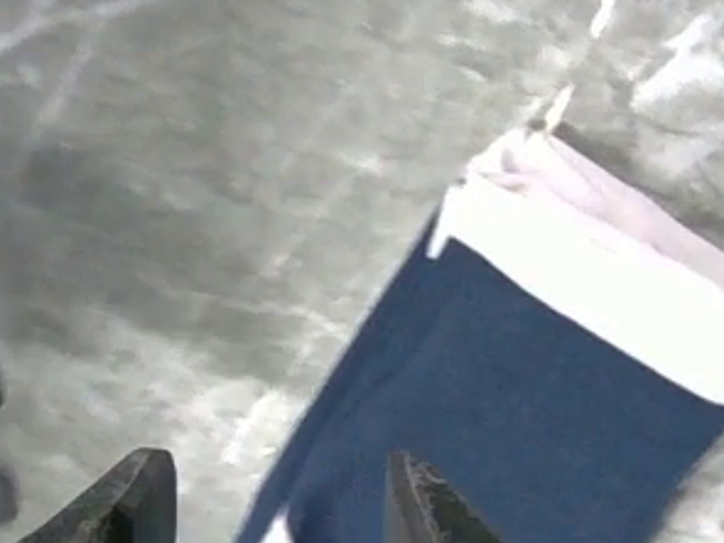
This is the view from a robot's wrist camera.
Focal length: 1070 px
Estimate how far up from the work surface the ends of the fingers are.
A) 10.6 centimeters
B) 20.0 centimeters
A

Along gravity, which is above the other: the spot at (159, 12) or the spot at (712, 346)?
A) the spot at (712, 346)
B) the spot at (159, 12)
A

